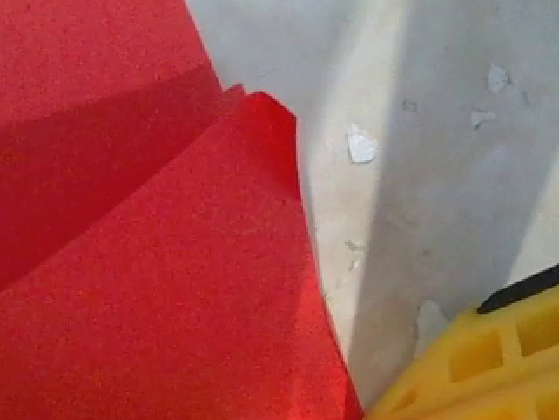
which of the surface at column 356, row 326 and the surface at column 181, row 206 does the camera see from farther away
the surface at column 356, row 326
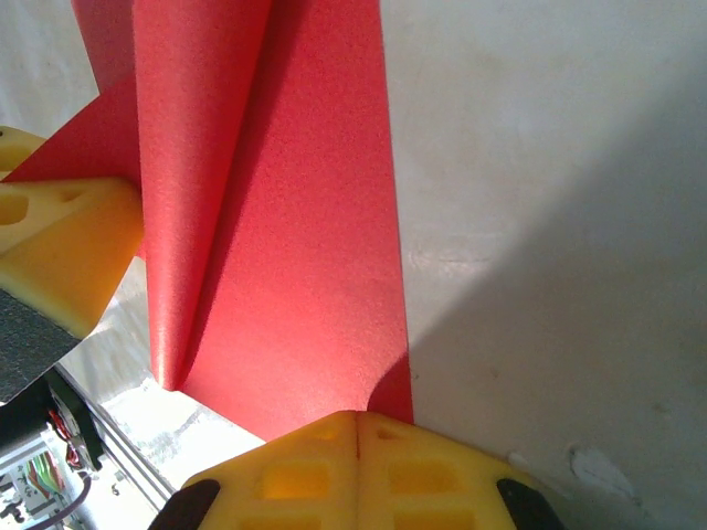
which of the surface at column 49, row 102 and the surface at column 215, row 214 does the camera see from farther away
the surface at column 49, row 102
